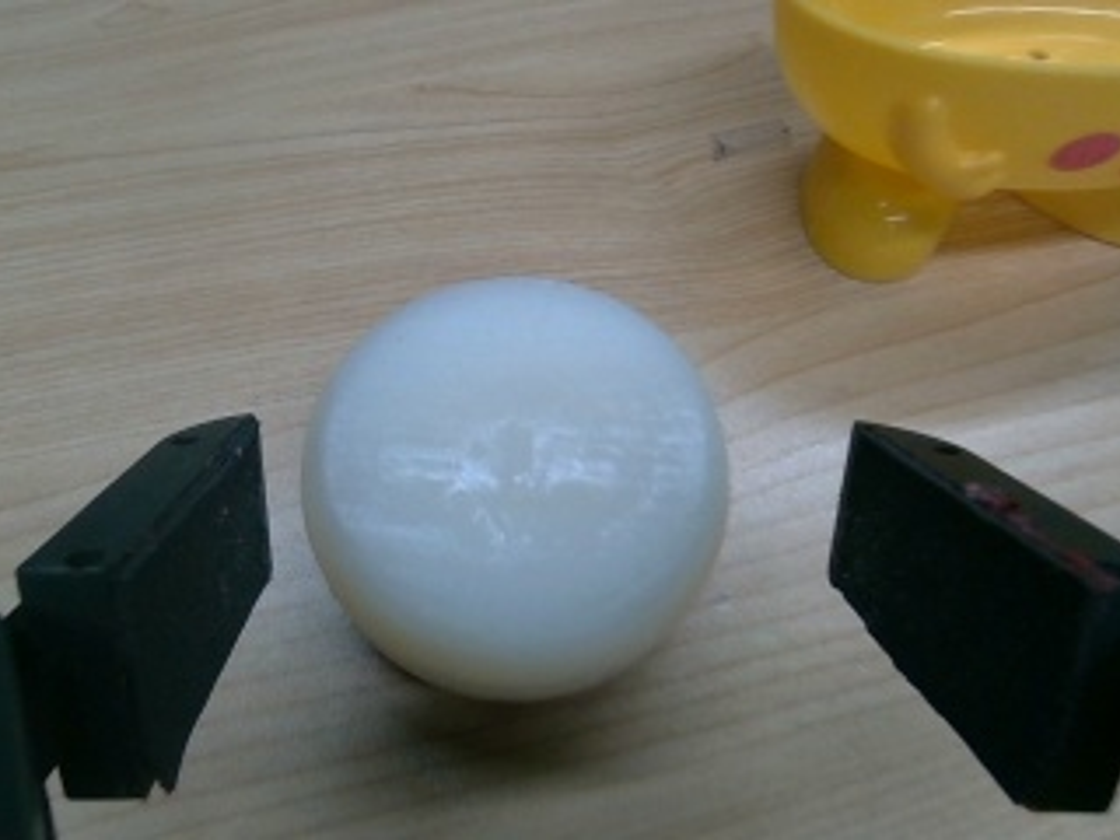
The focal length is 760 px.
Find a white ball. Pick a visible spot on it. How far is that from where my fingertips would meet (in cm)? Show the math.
Where the fingertips would meet: pixel (541, 470), depth ≈ 11.4 cm
White ball: pixel (516, 467), depth ≈ 10.7 cm
Ahead = object depth − fingertip depth = 10.7 − 11.4 = -0.7 cm
Right of the fingertips ≈ -0.4 cm
Down from the fingertips ≈ -0.1 cm
Distance = √(ahead² + right² + down²) = √((-0.7)² + (-0.4)² + (-0.1)²) = 0.8 cm
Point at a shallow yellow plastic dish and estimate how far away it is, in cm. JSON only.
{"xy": [1044, 99], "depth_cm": 12.2}
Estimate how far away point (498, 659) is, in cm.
9.9
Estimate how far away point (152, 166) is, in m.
0.194
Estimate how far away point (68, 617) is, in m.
0.063
